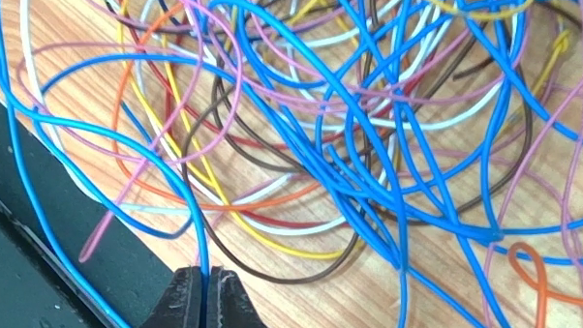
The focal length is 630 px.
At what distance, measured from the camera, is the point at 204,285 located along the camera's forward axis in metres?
0.128

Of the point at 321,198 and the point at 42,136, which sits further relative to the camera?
the point at 42,136

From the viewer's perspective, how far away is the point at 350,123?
0.698ft

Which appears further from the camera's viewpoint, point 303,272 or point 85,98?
point 85,98

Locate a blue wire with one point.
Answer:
(202, 258)

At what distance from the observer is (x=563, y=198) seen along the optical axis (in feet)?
0.670

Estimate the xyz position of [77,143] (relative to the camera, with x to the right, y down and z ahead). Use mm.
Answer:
(-89, -9, 254)

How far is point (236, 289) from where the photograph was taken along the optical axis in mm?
129

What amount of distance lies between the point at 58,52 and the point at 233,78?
0.290ft

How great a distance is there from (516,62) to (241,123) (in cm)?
9.4

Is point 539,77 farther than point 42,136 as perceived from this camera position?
No

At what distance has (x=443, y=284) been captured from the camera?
209 mm

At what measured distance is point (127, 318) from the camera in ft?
0.787

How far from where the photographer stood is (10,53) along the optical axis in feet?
0.888

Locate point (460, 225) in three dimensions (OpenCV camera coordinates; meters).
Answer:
(0.052, 0.020, 0.202)

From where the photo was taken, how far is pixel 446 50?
0.708 ft

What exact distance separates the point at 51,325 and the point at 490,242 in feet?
0.552

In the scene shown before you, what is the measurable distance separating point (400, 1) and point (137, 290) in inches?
5.64
